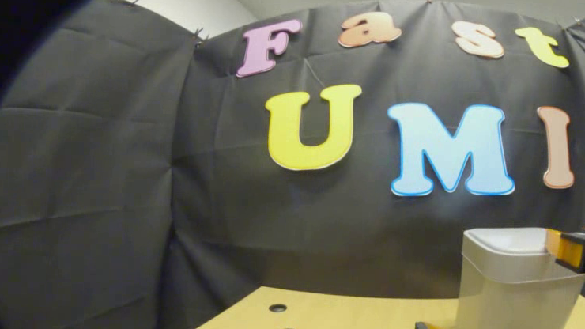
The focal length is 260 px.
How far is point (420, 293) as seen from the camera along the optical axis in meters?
0.63

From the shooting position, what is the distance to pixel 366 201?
2.428 feet

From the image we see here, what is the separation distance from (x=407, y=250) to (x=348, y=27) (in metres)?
0.96

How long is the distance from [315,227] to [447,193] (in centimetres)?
43.3

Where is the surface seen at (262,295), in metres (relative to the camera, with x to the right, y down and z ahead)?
(-0.128, 0.504, 0.769)

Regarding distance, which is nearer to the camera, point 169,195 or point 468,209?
point 468,209

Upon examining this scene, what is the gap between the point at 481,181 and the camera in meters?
0.59

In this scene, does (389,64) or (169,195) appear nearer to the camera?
(389,64)

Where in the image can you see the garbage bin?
[515, 291]

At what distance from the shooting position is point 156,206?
3.155ft

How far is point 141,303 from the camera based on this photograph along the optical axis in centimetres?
73.0

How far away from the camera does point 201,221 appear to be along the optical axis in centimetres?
95.8

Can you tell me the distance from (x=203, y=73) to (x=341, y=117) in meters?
0.72

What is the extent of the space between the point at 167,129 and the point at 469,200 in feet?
4.04

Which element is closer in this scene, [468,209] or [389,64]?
[468,209]

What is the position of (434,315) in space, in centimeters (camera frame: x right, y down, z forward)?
(38.1, 46.1, 49.4)

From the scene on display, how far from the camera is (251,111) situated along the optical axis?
0.94 meters

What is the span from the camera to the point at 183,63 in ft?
3.75
